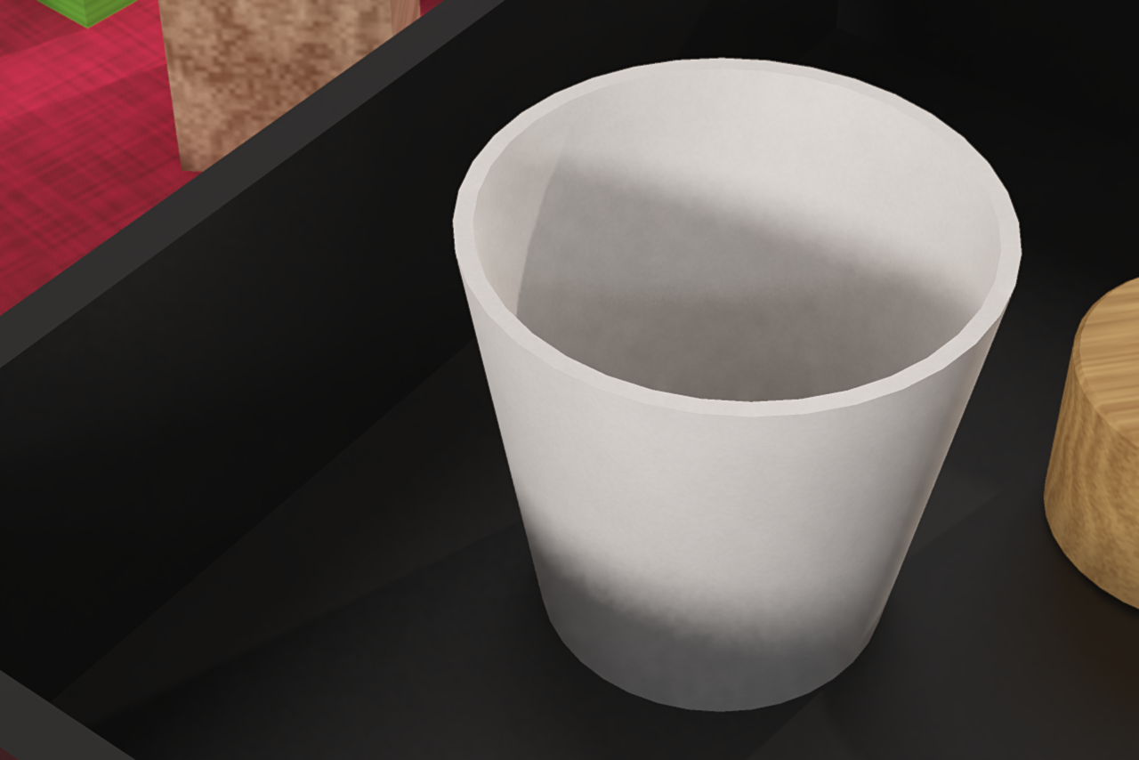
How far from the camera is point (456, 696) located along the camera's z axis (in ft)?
1.265

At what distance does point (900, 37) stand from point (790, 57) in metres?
0.026

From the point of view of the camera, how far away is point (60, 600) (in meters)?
0.375

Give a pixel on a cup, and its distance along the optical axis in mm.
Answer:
(733, 297), 404 mm

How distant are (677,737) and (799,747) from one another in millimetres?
20

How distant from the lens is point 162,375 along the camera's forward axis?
0.372m

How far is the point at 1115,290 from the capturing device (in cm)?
40.6

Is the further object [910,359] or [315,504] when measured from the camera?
[315,504]

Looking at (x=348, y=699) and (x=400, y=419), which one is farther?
(x=400, y=419)

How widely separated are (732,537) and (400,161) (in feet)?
0.333

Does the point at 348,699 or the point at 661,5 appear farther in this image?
the point at 661,5

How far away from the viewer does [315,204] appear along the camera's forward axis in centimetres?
38.7

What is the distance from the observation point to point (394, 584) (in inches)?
15.90

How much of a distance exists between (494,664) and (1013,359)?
125 mm

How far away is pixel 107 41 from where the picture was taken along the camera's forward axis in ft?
1.740

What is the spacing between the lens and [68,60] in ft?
1.722

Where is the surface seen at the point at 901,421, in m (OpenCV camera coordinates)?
(0.048, 0.006, 0.331)

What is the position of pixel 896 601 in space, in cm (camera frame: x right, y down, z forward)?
(5.7, 3.8, 40.2)
